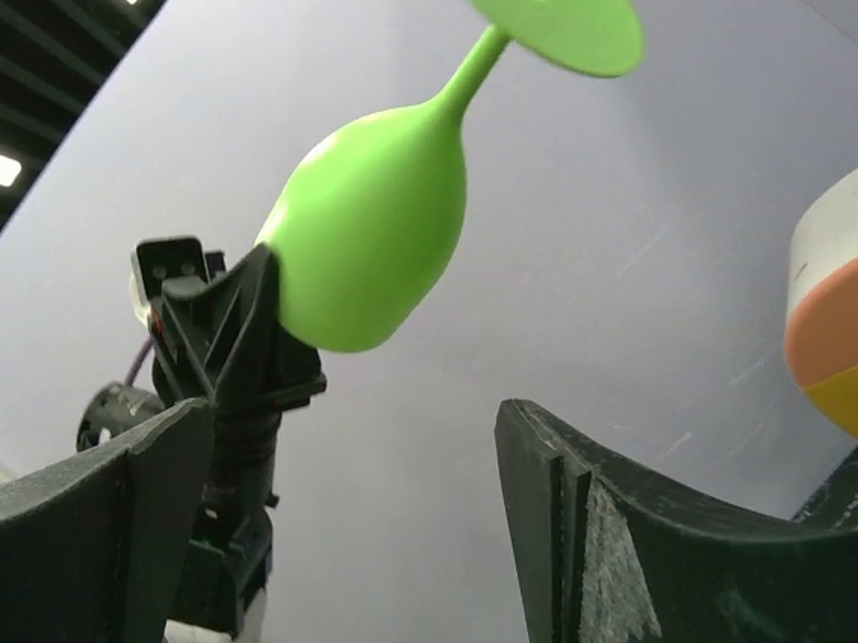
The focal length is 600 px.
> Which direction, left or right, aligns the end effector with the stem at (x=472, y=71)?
Right.
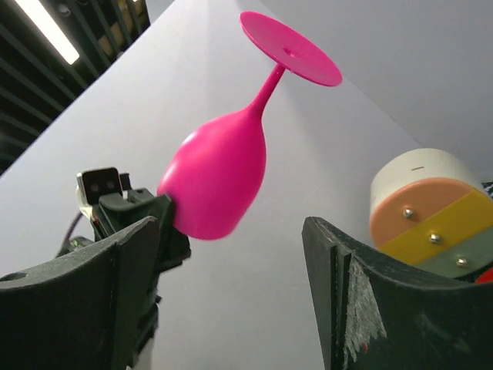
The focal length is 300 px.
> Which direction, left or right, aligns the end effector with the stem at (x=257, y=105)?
Right.
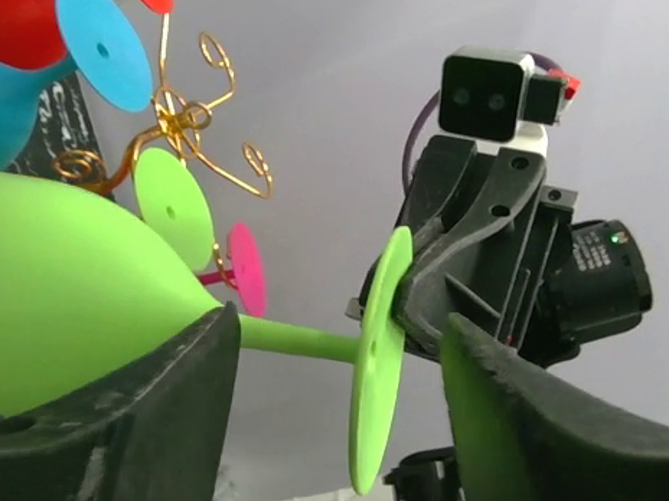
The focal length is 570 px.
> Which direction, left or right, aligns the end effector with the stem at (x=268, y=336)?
Left.
